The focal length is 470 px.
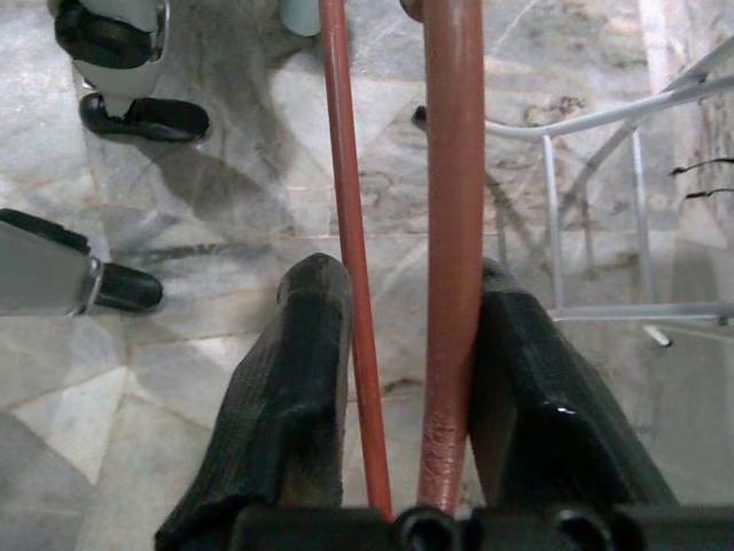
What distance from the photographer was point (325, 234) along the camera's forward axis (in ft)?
2.86

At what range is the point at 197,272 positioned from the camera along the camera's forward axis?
0.80 m

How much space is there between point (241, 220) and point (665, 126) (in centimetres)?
103.7

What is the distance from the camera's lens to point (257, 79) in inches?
33.72

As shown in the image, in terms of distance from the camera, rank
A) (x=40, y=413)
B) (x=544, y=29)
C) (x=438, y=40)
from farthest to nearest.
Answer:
(x=544, y=29), (x=40, y=413), (x=438, y=40)

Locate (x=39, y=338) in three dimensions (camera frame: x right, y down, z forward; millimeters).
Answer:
(-505, 99, 723)

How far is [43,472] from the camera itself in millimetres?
720

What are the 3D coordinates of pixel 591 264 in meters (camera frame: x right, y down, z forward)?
(0.501, -0.020, 1.045)

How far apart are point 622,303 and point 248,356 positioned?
1155 mm

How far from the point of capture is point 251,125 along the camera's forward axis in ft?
2.78

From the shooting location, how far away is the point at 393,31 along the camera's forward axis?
94.8 centimetres

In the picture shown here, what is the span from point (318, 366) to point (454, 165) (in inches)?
1.41

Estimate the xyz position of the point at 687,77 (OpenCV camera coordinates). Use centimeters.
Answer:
(48.2, -29.5, 70.2)

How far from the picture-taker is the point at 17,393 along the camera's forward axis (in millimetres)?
713

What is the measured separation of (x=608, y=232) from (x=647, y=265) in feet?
0.36

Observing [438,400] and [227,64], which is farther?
[227,64]

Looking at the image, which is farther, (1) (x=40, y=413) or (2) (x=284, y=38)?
(2) (x=284, y=38)

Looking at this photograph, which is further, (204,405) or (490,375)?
(204,405)

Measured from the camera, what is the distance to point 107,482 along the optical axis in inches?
29.33

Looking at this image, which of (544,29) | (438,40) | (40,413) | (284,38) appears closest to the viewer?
(438,40)

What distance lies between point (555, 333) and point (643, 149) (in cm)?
125.8

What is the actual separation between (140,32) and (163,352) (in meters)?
0.51

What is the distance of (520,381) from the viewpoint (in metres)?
0.06
